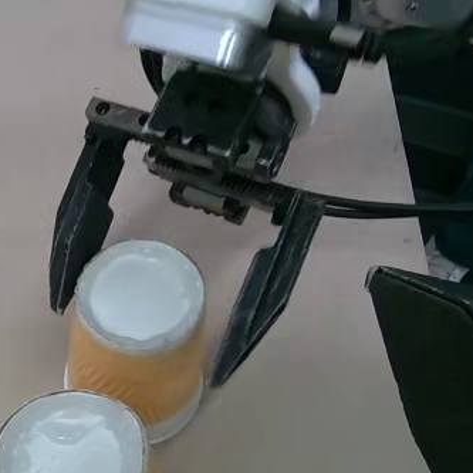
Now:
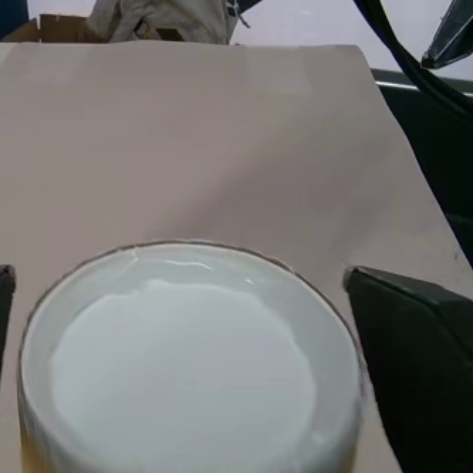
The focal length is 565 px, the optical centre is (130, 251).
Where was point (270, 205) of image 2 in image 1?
hidden
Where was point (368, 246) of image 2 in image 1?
[319, 135]
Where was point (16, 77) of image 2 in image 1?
out of view
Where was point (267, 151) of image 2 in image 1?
hidden
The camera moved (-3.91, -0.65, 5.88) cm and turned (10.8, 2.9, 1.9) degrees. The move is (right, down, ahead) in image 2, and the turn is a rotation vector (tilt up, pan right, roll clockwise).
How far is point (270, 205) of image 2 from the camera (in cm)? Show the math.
In image 1: hidden, so can't triangulate
Estimated depth ≈ 39.8 cm
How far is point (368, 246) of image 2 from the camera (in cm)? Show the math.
In image 1: (319, 135)
Lens distortion: small
Corrected for the turn = (319, 135) rotated by (-10.8, -2.9, -1.9) degrees = (282, 239)
Shift in x = 282 − 368 = -86 px
Pixels from centre = 282 − 130 = 152 px
Depth = (focal length × move right − pixels from centre × move ahead) ÷ shift = (565 × (-3.91) − 152 × 5.88) ÷ (-86) = (-2209.15 − 893.76) ÷ (-86) = -3102.91 ÷ (-86) = 36.1 cm
